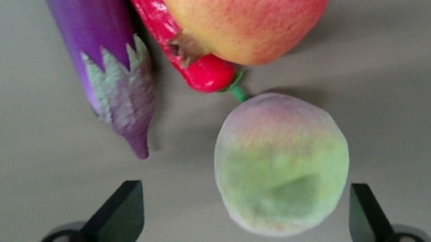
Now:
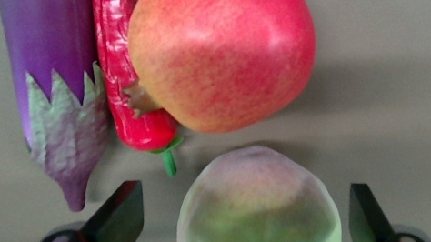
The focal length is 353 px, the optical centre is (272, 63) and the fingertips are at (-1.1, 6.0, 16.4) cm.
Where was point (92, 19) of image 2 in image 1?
out of view
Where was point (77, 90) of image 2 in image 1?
[124, 60]
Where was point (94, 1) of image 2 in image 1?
out of view
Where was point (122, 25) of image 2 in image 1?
out of view
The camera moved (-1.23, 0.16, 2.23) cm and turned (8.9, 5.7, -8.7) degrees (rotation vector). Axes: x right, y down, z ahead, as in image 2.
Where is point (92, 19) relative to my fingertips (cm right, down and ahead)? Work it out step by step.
Same point in image 1: out of view, so can't triangulate
Depth by eye ≈ 16.8 cm
Right of the camera = (x - centre x) × depth / focal length = (92 - 272) × 16.8 / 353 = -8.6 cm
Down from the camera = (y - centre y) × depth / focal length = (19 - 63) × 16.8 / 353 = -2.1 cm
From the fingertips = (right, down, depth) - fingertips = (-8.6, -2.1, 16.8) - (-1.1, 6.0, 16.4) = (-7.5, -8.1, 0.4) cm
Between the fingers? no
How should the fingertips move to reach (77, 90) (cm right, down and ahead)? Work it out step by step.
Same point in image 1: (124, 60)
Lens distortion: small
Without the rotation = (124, 60) rotated by (-8.9, -5.7, 8.7) degrees = (78, 90)
Disparity in x = 78 - 77 = 1 px, too small to triangulate
Depth by eye ≈ 16.6 cm
Right of the camera = (x - centre x) × depth / focal length = (77 - 272) × 16.6 / 353 = -9.2 cm
Down from the camera = (y - centre y) × depth / focal length = (90 - 63) × 16.6 / 353 = 1.3 cm
From the fingertips = (right, down, depth) - fingertips = (-9.2, 1.3, 16.6) - (-1.1, 6.0, 16.4) = (-8.1, -4.7, 0.2) cm
Between the fingers? no
